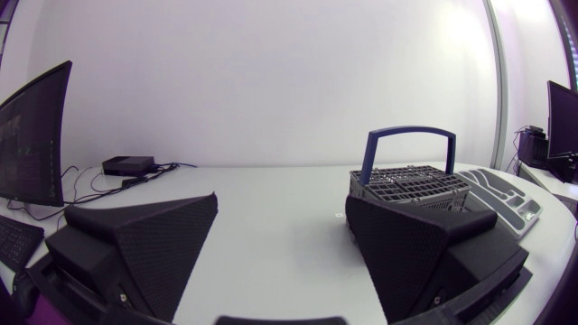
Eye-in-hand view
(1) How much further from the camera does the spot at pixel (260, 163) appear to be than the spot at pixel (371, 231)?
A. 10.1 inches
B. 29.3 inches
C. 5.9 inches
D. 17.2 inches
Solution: B. 29.3 inches
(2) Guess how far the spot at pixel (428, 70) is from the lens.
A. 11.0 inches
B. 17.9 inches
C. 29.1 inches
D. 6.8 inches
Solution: C. 29.1 inches
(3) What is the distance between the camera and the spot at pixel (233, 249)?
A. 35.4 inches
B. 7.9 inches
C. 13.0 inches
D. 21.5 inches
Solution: C. 13.0 inches
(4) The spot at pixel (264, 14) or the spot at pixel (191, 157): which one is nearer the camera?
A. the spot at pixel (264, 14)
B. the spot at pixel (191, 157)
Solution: A. the spot at pixel (264, 14)
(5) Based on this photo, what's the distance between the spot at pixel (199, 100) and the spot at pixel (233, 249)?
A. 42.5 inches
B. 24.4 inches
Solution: B. 24.4 inches
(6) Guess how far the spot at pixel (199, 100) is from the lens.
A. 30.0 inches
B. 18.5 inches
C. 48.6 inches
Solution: A. 30.0 inches
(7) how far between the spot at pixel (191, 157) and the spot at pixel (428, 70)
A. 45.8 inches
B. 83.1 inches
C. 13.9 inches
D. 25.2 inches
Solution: A. 45.8 inches
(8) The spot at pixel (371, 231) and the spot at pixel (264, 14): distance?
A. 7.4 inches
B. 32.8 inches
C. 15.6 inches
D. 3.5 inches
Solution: B. 32.8 inches
